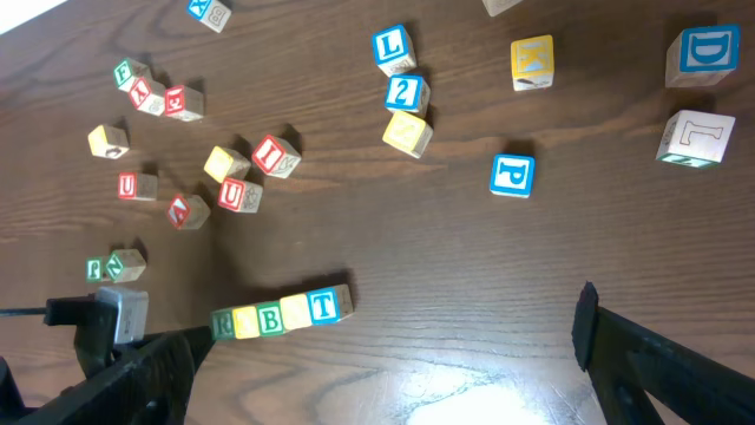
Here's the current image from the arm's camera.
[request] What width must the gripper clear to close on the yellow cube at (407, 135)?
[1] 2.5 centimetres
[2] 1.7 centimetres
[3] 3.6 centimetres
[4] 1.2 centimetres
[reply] [3]
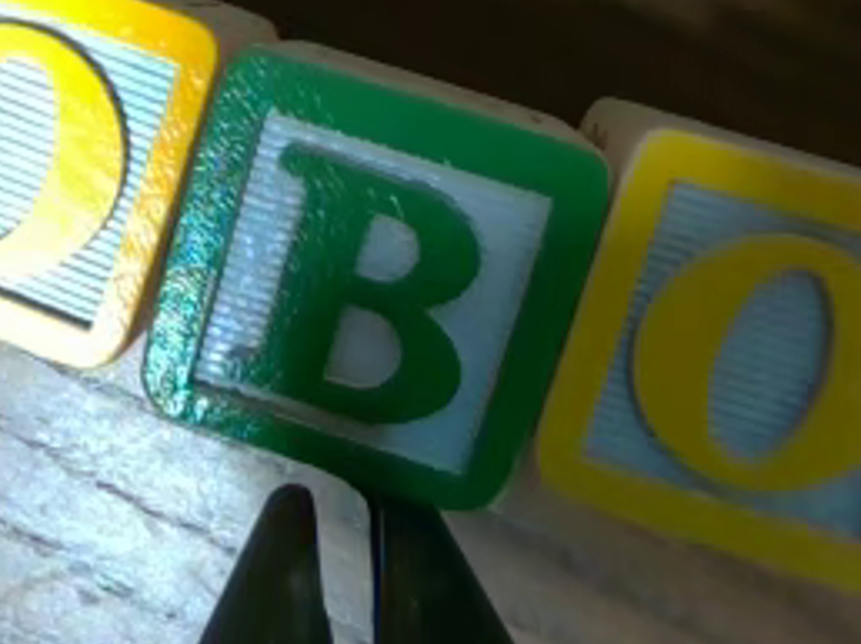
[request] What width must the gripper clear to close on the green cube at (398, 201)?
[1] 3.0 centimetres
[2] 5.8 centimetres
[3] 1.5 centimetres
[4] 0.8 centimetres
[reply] [1]
